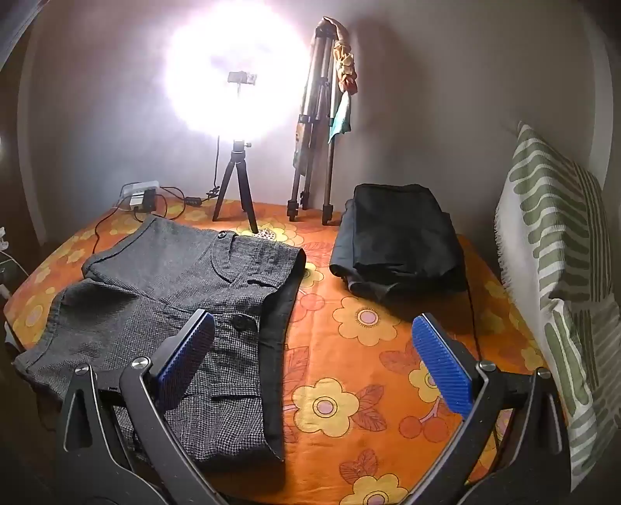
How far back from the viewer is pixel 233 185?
656 mm

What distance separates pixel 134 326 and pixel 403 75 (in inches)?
29.06

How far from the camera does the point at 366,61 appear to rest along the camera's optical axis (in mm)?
453

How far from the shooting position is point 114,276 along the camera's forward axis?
30.8cm

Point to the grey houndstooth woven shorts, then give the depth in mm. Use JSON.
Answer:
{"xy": [167, 295], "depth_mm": 305}

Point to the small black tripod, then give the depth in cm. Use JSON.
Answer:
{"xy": [242, 177], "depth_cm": 48.8}

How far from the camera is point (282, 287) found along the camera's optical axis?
1.226 feet

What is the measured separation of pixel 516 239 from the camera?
1.462 ft

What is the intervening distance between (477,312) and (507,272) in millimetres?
215

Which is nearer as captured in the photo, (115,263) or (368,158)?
(115,263)

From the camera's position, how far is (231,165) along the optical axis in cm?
48.7

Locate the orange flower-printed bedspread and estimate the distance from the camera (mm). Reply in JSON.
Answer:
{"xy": [349, 350], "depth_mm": 293}

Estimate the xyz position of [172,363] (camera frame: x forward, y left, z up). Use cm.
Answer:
(6.2, 4.5, -3.9)

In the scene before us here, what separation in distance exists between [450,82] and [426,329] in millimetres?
653

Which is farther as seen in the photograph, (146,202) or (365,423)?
(146,202)

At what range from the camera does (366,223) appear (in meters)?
0.428

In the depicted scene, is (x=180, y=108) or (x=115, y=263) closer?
(x=115, y=263)

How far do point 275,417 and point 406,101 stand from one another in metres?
0.676

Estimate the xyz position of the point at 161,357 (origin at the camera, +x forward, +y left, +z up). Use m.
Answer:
(0.062, 0.050, -0.038)

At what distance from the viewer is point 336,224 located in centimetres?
59.7
